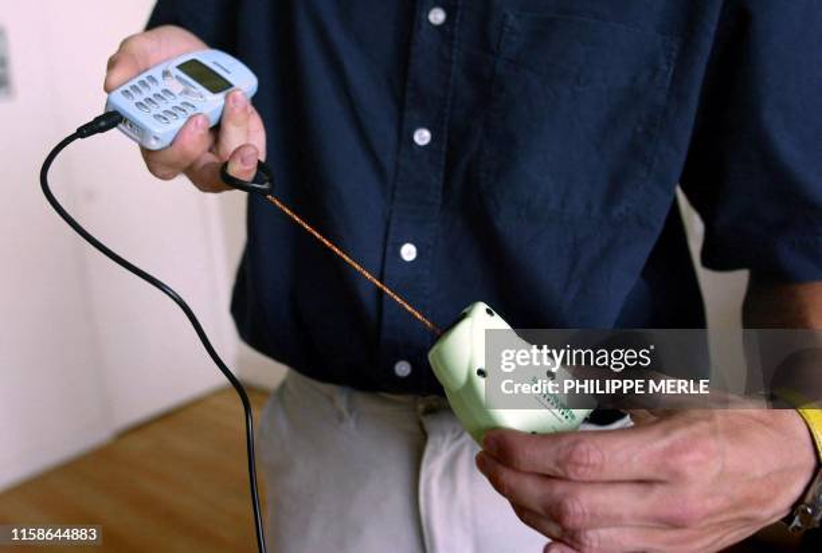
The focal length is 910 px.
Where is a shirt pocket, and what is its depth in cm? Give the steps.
Location: (574, 116)
Endpoints: (533, 212), (609, 22)
Apparent span = √((609 - 533)² + (212 - 22)²) = 205 px
True span ≈ 16.3 cm
Depth = focal length · true span / apparent span = 910 · 16.3 / 205 = 72.4 cm
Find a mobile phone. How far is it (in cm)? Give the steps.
Location: (177, 95)
Endpoints: (118, 126), (247, 67)
Apparent span = √((247 - 118)² + (126 - 67)²) = 142 px
True span ≈ 11.0 cm
Depth = focal length · true span / apparent span = 910 · 11.0 / 142 = 70.5 cm
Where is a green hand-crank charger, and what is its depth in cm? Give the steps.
Location: (472, 376)
Endpoints: (441, 336), (545, 432)
Apparent span = √((545 - 441)² + (432 - 336)²) = 142 px
True span ≈ 9.3 cm
Depth = focal length · true span / apparent span = 910 · 9.3 / 142 = 59.6 cm
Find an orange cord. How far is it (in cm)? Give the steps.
Location: (355, 265)
Endpoints: (267, 195), (441, 333)
Apparent span = √((441 - 267)² + (333 - 195)²) = 222 px
True span ≈ 16.9 cm
Depth = focal length · true span / apparent span = 910 · 16.9 / 222 = 69.3 cm
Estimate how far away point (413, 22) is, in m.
0.742
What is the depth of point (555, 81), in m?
0.719
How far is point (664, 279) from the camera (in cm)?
80.6
